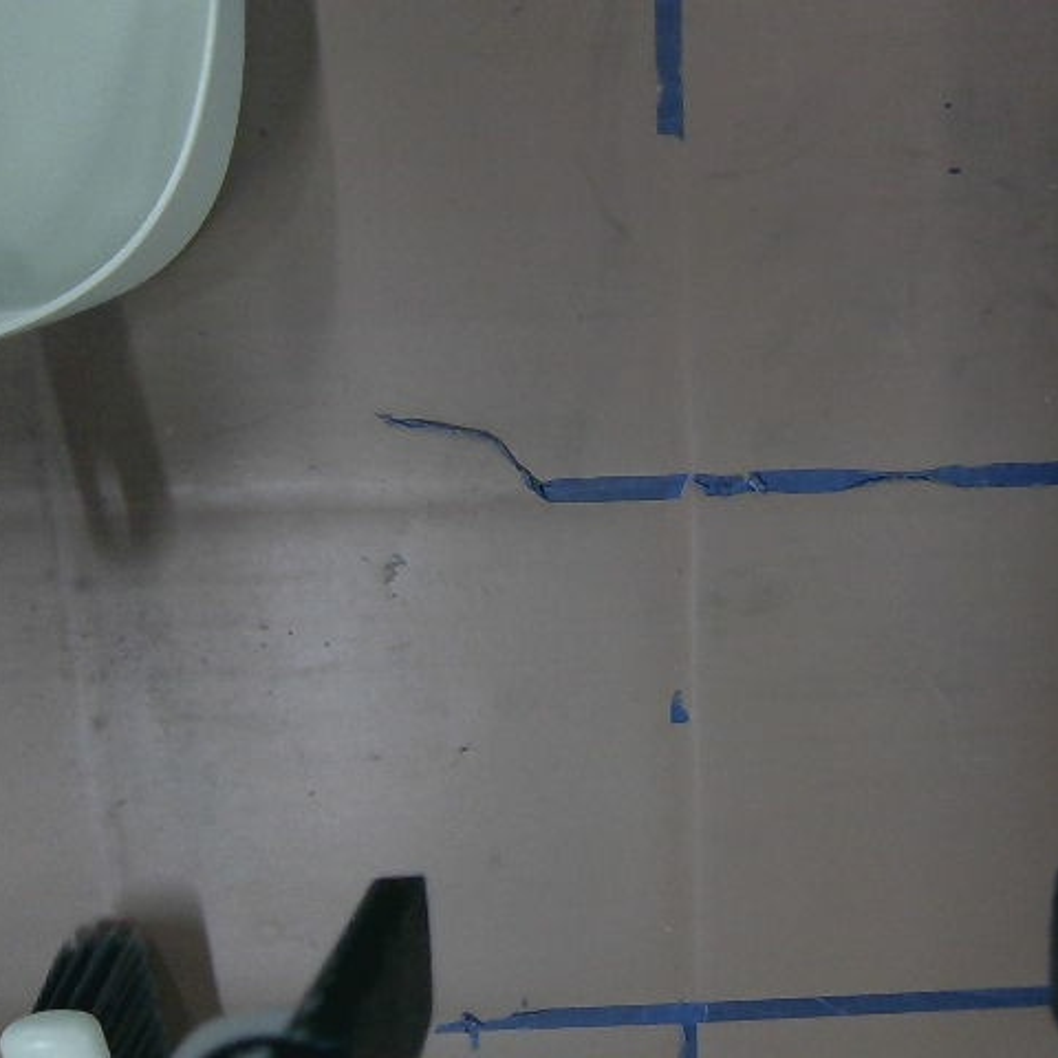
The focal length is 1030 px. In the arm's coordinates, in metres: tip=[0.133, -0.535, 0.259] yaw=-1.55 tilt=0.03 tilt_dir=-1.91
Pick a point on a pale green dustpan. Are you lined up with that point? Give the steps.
Pale green dustpan: pixel (95, 109)
Spot straight below the gripper: (671, 590)
Error right in the image ≈ -0.211 m
Error up in the image ≈ 0.191 m
Image right, in the arm's axes = (cos(yaw), sin(yaw)) = (cos(-1.55), sin(-1.55)) = (0.021, -1.000)
Image up, in the arm's axes = (-sin(yaw), cos(yaw)) = (1.000, 0.021)
Move = error right * image right + error up * image up = -0.211 * (0.021, -1.000) + 0.191 * (1.000, 0.021) = (0.187, 0.215) m
Goal = tip + move = (0.133, -0.535) + (0.187, 0.215) = (0.320, -0.320) m
Distance to move = sqrt(0.187^2 + 0.215^2) = 0.285 m
Lined up (within 0.02 m)? 0.285 >= 0.02, so no
